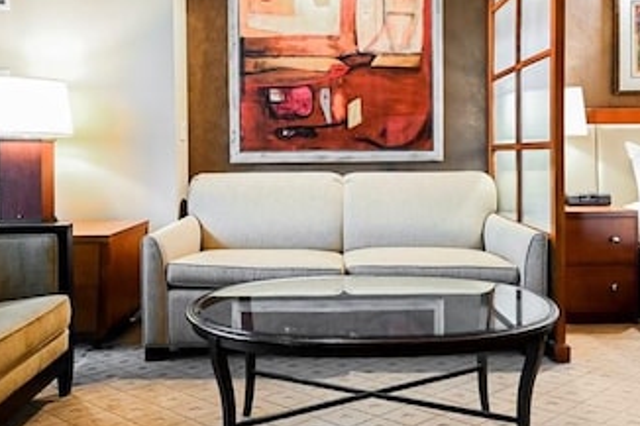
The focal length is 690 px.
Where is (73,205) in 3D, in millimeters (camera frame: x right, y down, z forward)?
(-1414, -52, 4041)

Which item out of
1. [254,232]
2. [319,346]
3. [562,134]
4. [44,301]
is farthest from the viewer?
[254,232]

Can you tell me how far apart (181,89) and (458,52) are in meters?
1.70

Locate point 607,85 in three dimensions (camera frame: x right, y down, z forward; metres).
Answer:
(1.85, -0.82, 4.37)

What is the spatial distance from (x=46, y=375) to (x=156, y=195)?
1.57 metres

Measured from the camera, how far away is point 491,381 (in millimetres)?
2926

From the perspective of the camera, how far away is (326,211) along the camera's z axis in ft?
12.8

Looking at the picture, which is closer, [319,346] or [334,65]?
[319,346]

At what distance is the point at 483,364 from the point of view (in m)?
2.49

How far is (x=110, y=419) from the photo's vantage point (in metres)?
2.59

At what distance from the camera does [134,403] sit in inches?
109

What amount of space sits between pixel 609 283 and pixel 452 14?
1.84 metres

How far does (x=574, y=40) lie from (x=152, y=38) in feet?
8.60

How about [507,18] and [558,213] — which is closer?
[558,213]

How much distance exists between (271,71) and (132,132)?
0.90m

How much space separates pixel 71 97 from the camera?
3974 millimetres

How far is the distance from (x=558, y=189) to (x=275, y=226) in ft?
5.00

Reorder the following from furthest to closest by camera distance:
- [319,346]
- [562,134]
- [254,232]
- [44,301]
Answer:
[254,232], [562,134], [44,301], [319,346]

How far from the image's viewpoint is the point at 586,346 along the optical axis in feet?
11.3

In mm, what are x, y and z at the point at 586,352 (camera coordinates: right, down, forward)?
(1278, 663, 3350)

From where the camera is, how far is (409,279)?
8.82 feet

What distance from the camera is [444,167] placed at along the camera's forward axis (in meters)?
4.31

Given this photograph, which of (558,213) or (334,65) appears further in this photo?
(334,65)
